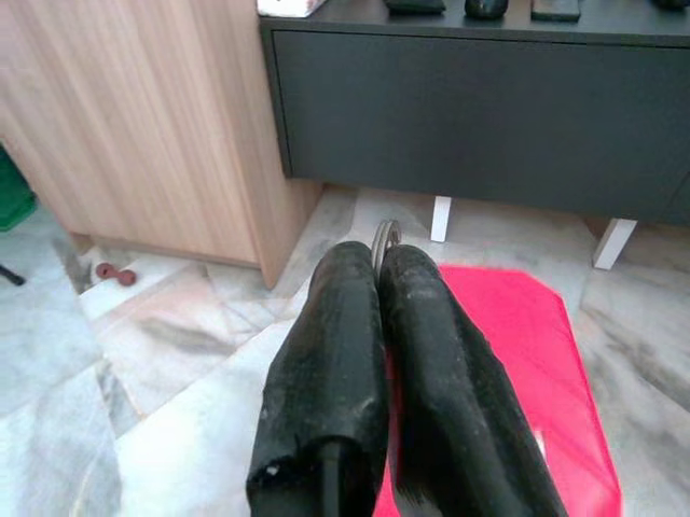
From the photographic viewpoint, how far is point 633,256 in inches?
42.17

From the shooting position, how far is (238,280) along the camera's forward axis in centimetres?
106.8

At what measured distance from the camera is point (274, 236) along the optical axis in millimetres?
998

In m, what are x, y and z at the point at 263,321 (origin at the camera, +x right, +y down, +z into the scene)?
(-0.185, 0.152, 0.978)

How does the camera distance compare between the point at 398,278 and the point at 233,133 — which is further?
the point at 233,133

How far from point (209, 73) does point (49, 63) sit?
30.9cm

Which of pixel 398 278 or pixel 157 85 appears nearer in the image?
pixel 398 278

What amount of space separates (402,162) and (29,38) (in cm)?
69.3

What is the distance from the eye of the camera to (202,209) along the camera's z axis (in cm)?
90.9

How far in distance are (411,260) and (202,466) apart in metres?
0.824

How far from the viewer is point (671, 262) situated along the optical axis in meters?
1.054

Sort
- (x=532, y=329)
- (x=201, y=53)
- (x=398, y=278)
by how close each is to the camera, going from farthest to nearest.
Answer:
(x=201, y=53)
(x=532, y=329)
(x=398, y=278)

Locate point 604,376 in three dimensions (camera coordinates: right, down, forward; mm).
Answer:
(515, 243, 854)

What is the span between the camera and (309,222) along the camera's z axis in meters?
1.214

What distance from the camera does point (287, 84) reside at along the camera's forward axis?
84.6 cm

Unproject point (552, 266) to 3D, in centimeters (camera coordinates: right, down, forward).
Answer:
(51.0, 3.0, 106.0)

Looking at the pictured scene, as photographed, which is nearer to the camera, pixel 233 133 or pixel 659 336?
pixel 233 133

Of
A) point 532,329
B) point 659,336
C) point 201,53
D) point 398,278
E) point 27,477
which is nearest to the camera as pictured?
point 398,278

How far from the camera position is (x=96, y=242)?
1167 millimetres

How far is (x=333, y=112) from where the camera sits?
862 millimetres

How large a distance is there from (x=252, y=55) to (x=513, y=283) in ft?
2.031

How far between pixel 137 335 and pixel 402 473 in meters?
1.028

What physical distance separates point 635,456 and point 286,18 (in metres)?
0.984
